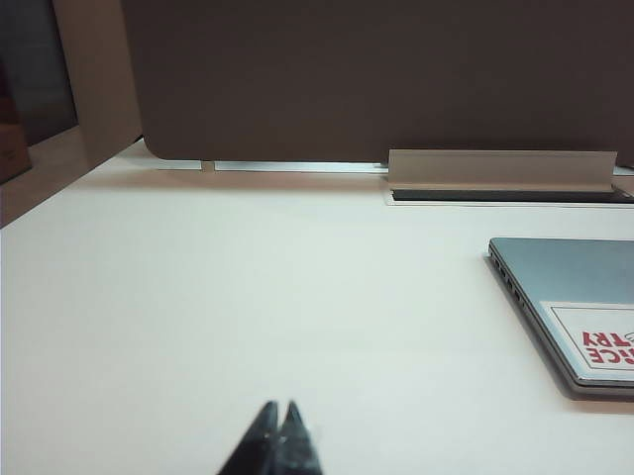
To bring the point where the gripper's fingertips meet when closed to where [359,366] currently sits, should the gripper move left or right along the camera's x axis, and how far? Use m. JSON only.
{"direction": "right", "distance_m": 0.036}

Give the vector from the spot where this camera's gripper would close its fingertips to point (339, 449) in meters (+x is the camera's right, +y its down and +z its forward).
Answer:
(0.018, 0.095, 0.189)

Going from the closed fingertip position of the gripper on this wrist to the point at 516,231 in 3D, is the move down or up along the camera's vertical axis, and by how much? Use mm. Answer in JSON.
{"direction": "up", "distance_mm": 48}

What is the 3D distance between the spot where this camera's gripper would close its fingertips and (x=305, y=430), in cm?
22.1

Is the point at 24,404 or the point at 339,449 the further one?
the point at 24,404

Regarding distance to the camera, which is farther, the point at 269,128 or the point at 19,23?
the point at 19,23

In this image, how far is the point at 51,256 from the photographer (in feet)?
1.676

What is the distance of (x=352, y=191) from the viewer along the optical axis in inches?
28.07

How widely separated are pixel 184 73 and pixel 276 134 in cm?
16.8

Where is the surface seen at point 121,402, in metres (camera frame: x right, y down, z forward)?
(-0.144, 0.115, 0.319)

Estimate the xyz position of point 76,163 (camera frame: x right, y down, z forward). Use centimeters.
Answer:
(-176.3, -53.3, 320.6)

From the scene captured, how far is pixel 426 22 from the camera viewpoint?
0.663m

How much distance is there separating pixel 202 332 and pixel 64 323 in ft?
0.412

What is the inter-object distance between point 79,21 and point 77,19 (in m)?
0.011

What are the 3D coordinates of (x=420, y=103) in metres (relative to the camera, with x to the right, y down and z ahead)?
(0.152, -0.216, 0.718)

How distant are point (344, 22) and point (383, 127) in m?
0.168

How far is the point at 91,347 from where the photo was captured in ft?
1.218

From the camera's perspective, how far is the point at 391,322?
403mm

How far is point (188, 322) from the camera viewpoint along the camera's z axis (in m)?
0.402

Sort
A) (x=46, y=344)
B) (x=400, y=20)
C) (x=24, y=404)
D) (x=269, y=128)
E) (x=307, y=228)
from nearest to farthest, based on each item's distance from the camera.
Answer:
(x=24, y=404), (x=46, y=344), (x=307, y=228), (x=400, y=20), (x=269, y=128)

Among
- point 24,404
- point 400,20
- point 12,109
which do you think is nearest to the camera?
point 24,404

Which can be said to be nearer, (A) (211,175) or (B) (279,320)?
(B) (279,320)

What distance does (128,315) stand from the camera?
41.2 centimetres

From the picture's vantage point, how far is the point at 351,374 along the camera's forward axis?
34.4cm

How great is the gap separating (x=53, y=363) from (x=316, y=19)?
56.1cm

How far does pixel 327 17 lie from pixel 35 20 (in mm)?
3800

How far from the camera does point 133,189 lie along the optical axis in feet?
2.338
